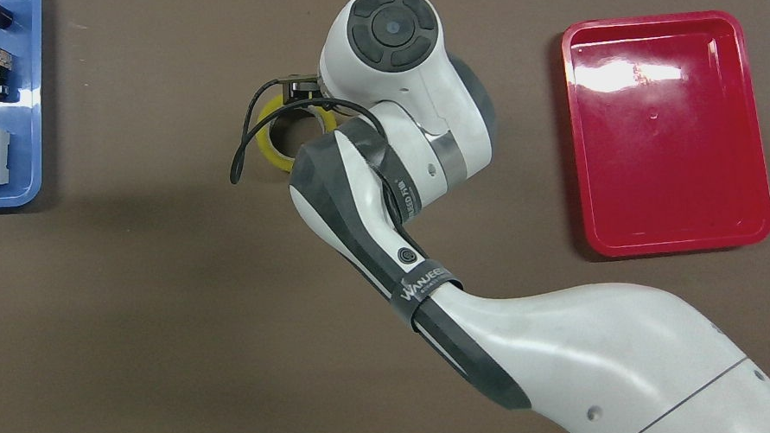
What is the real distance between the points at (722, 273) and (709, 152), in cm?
17.2
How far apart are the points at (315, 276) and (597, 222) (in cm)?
40.2
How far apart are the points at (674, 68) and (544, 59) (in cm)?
18.6
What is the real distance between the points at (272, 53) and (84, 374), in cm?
52.4
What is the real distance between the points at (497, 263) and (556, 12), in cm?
38.0
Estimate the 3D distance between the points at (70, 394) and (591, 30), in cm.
89.1
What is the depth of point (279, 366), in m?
0.822
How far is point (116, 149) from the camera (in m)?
0.853
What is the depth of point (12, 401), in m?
0.810
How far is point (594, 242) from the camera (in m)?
0.824
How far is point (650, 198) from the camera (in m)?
0.844
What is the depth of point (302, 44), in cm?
87.5
